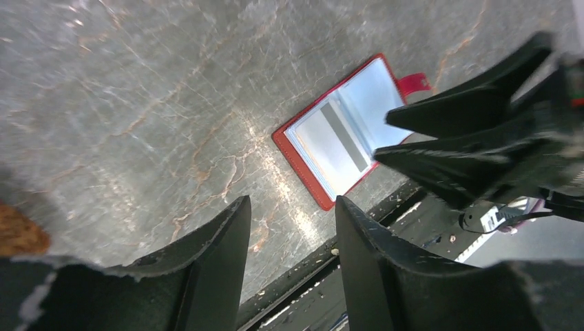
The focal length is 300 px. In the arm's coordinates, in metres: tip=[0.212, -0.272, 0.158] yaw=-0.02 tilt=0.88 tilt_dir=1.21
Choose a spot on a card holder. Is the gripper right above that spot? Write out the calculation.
Card holder: at (327, 141)
Where the gripper would land: (235, 176)
Offset right in the picture ~ 0.093 m
Offset up in the picture ~ 0.034 m
Picture right, in the arm's axes = (cos(yaw), sin(yaw)) = (cos(-0.02), sin(-0.02)) = (1.000, -0.020)
Picture up, in the arm's axes = (-sin(yaw), cos(yaw)) = (0.020, 1.000)
Move = offset right * picture right + offset up * picture up = 0.093 * (1.000, -0.020) + 0.034 * (0.020, 1.000) = (0.094, 0.032) m
Goal = tip + move = (0.212, -0.272) + (0.094, 0.032) = (0.306, -0.240) m
Distance to move = sqrt(0.094**2 + 0.032**2) = 0.099 m
Lined up (within 0.02 m)? 0.099 >= 0.02, so no
